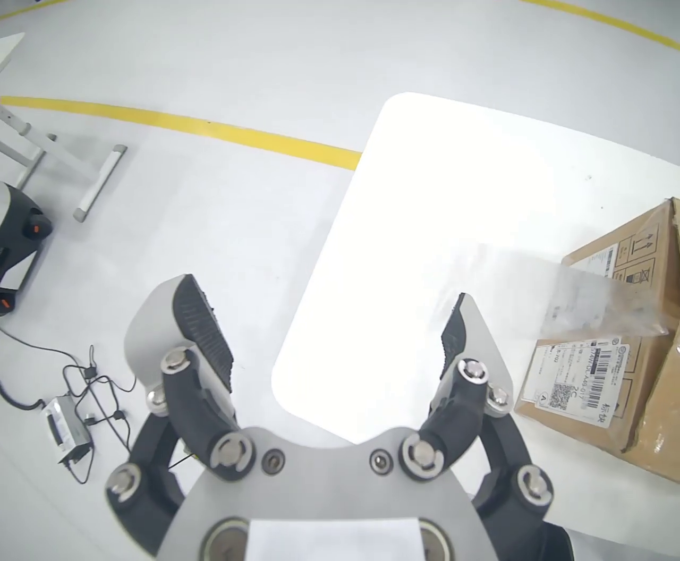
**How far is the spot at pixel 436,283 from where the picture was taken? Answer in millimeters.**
About 365 mm.

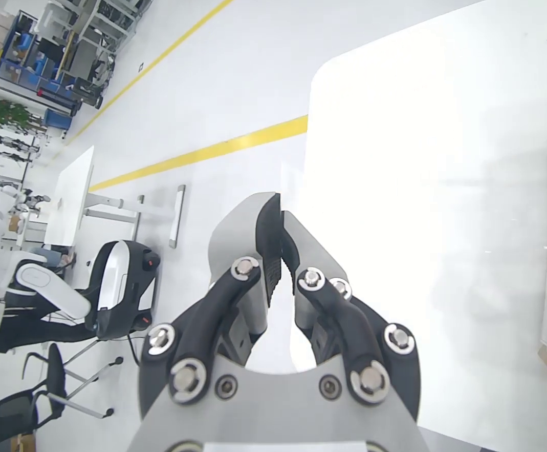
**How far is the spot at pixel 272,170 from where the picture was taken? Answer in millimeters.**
About 1333 mm.

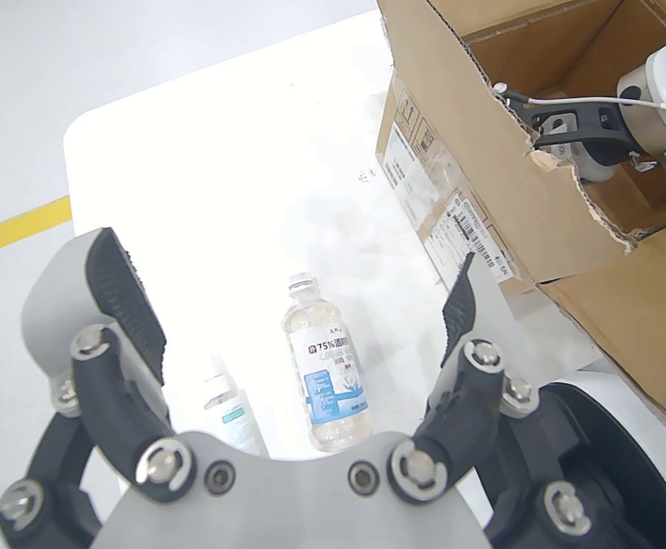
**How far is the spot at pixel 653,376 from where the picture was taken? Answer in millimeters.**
About 217 mm.

